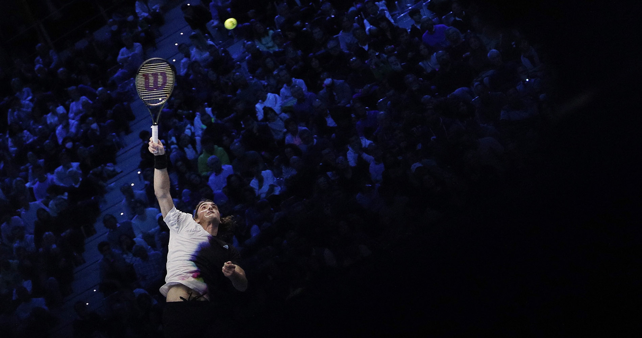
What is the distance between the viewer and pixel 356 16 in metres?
16.8

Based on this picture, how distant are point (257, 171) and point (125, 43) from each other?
4.70 m

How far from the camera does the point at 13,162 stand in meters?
18.3

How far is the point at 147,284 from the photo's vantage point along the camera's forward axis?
14.2 m

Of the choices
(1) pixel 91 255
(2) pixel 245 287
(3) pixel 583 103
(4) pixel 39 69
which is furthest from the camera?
(4) pixel 39 69

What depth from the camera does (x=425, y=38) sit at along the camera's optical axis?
1577 cm

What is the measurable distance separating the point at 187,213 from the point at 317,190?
4109 millimetres

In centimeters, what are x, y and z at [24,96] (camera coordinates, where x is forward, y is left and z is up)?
(2014, 464, 113)

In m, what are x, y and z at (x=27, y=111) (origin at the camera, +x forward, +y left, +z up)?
(19.50, 4.45, 0.87)

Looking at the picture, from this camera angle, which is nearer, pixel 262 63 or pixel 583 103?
pixel 583 103

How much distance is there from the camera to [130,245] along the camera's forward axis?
1498 cm

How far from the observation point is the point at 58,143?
17922 millimetres

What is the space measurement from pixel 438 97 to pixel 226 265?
6401 mm

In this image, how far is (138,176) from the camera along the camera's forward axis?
1667 cm

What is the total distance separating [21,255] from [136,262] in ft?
6.95

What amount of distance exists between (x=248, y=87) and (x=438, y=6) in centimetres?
262

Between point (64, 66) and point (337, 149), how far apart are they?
260 inches

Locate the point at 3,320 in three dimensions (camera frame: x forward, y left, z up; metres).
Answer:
(15.06, 3.71, -1.77)

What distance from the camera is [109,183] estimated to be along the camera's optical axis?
55.6ft

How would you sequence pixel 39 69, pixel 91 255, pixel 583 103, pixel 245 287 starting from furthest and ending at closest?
1. pixel 39 69
2. pixel 91 255
3. pixel 583 103
4. pixel 245 287

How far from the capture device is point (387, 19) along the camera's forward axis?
16203mm

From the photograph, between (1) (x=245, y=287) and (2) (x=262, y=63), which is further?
(2) (x=262, y=63)

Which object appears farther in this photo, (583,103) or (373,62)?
(373,62)
